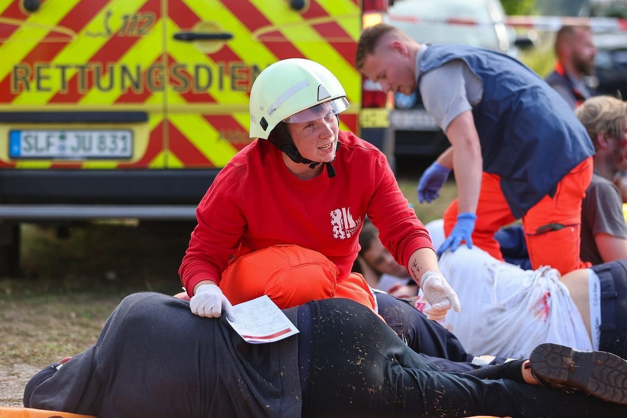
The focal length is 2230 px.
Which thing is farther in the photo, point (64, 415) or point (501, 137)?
point (501, 137)

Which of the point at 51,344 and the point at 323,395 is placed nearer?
the point at 323,395

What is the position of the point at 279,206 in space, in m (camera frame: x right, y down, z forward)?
(-0.11, -0.01, 7.17)

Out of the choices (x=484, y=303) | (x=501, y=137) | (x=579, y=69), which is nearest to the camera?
(x=484, y=303)

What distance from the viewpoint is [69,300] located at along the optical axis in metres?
12.1

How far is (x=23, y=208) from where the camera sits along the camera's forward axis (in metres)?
11.4

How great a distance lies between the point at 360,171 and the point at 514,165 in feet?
8.97

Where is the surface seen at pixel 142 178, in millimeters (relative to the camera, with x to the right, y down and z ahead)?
(-879, -158, 11501)

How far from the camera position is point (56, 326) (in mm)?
10816

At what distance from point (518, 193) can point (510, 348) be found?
1579 millimetres

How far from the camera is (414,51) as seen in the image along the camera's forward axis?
9805 mm

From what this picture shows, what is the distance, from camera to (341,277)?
7378 millimetres

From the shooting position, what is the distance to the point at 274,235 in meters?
7.19

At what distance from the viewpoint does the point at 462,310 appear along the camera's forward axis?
8540 millimetres

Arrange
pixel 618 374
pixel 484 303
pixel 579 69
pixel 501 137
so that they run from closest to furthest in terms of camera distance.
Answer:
1. pixel 618 374
2. pixel 484 303
3. pixel 501 137
4. pixel 579 69

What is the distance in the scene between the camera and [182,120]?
37.7 ft

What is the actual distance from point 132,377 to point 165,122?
4910mm

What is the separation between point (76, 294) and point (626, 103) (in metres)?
3.45

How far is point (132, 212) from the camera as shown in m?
11.4

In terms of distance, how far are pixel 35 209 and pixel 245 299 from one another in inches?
177

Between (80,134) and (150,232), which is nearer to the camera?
(80,134)

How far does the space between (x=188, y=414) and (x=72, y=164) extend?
4859 mm

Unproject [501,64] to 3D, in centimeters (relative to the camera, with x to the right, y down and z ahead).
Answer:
(86, -66, 1017)
